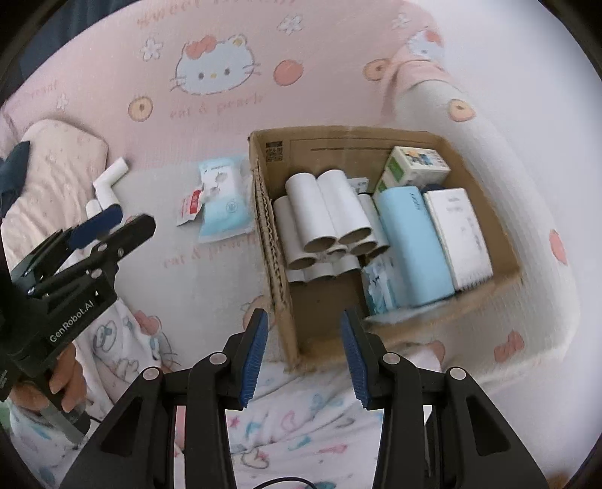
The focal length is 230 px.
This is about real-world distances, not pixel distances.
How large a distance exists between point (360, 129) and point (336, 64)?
310 millimetres

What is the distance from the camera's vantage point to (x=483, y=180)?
256 millimetres

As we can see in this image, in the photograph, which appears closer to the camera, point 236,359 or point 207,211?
point 236,359

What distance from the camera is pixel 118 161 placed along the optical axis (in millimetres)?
397

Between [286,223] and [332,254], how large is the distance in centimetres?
7.5

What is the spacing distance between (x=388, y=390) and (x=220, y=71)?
588mm

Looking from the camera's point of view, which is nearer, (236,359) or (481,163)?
(236,359)

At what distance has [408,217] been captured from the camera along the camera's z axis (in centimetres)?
28.3

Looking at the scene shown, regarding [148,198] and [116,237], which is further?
[148,198]

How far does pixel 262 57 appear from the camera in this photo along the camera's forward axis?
0.373 metres

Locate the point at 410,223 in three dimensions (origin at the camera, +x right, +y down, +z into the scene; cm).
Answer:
(14.4, -4.0, 28.0)

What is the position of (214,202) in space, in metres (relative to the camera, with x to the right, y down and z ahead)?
(-0.150, -0.090, 0.378)

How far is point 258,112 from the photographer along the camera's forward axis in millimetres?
469

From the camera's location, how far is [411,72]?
1.103ft

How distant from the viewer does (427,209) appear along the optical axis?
28.1cm

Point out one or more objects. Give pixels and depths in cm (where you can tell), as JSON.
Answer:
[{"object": "pink bed", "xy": [211, 293], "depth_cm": 35.4}, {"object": "cardboard box", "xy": [271, 240]}]

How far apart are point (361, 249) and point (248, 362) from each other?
0.869 feet

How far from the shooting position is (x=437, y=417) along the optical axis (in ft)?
0.179
